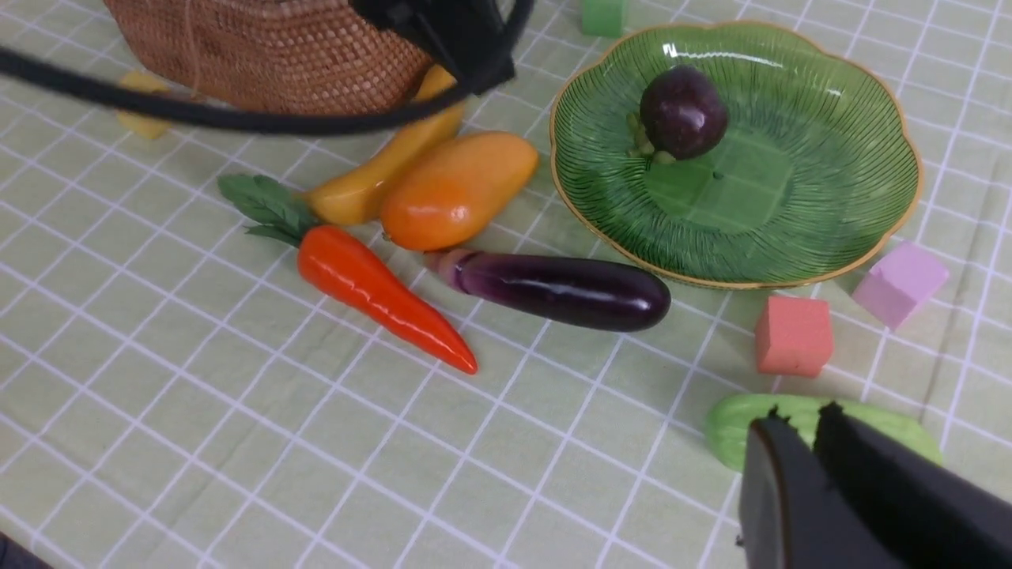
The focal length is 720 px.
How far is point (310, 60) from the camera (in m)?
0.504
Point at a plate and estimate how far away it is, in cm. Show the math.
Position in the image: (829, 205)
Opposite edges: (552, 166), (912, 147)
Span in the image = √((912 − 552)² + (166 − 147)²) = 361 px
Actual span ≈ 24.7 cm
Depth = focal length × actual span / span in the image = 720 × 24.7 / 361 = 49.3 cm
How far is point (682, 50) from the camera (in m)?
0.566
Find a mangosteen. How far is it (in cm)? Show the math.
Position in the image: (683, 110)
Opposite edges: (661, 74), (703, 154)
Span in the image = √((703 − 661)² + (154 − 74)²) = 90 px
Actual span ≈ 6.2 cm
Depth = focal length × actual span / span in the image = 720 × 6.2 / 90 = 49.6 cm
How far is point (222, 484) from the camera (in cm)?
42.4
